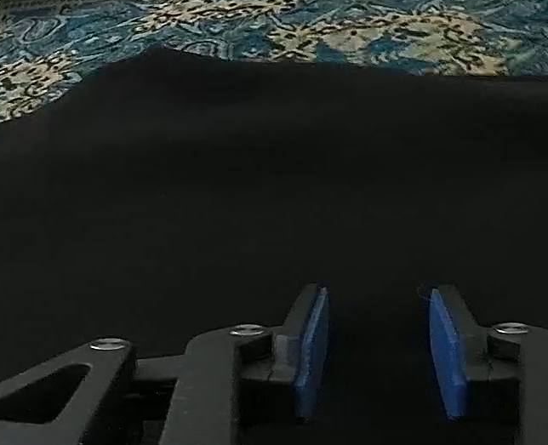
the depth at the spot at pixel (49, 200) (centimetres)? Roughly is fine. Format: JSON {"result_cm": 21}
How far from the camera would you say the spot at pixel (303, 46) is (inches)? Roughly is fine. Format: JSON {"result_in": 13}
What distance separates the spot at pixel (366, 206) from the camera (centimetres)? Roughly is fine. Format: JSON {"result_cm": 19}
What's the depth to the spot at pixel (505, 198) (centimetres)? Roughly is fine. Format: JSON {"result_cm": 18}
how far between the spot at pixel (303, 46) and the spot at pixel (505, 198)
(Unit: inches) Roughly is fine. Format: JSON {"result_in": 7}
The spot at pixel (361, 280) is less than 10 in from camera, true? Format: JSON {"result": true}
